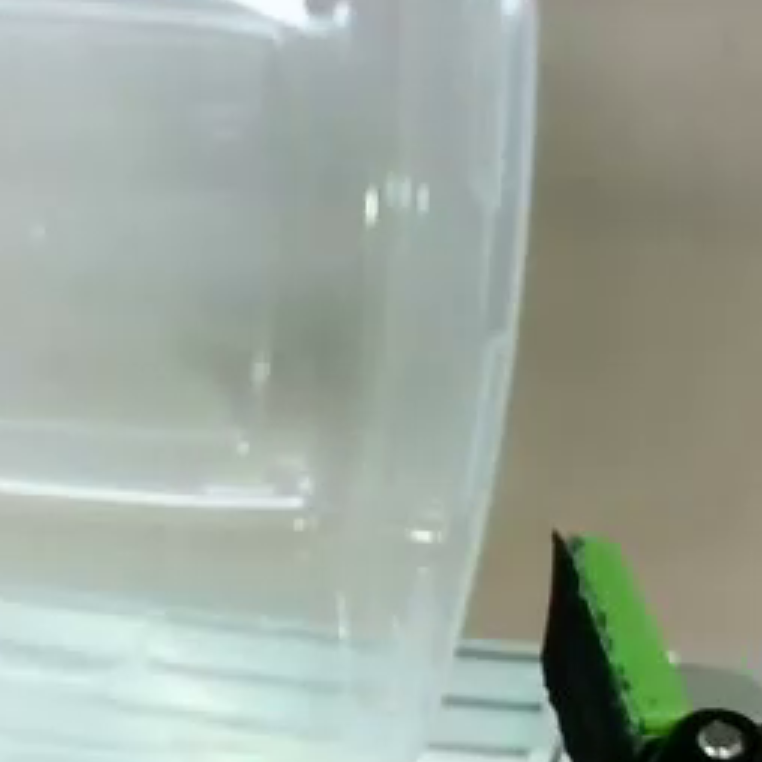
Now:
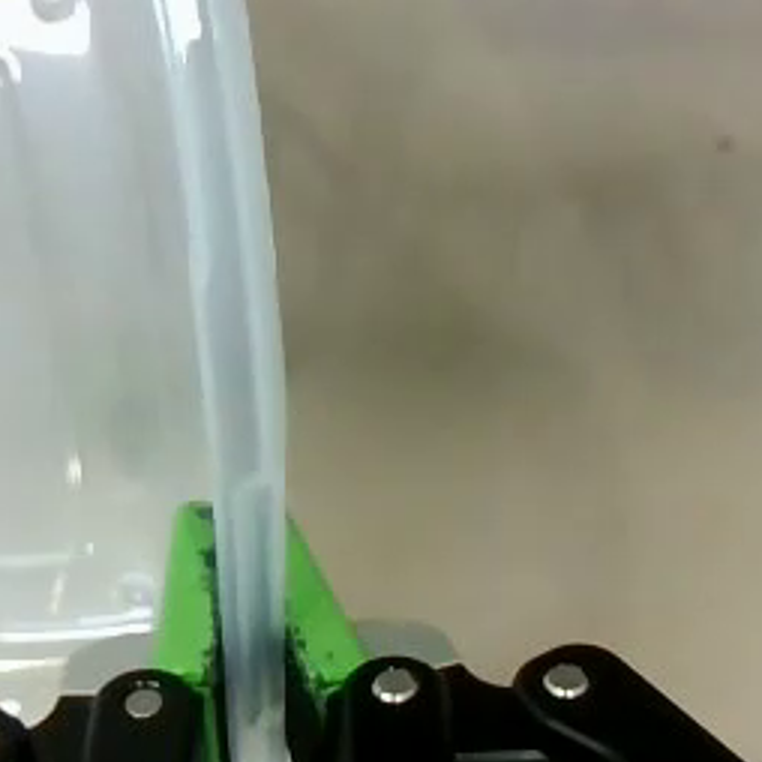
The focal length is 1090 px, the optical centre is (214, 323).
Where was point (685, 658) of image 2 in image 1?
[695, 508]
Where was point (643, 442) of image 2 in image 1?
[662, 299]
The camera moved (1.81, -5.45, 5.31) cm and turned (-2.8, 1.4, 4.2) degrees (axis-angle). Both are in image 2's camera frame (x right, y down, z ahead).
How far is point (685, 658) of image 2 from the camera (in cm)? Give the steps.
In image 1: (695, 508)
Lens distortion: too large to triangulate
Estimated depth ≈ 24.6 cm
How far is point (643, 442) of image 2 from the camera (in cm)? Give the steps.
In image 1: (662, 299)
Lens distortion: too large to triangulate
Estimated depth ≈ 22.4 cm
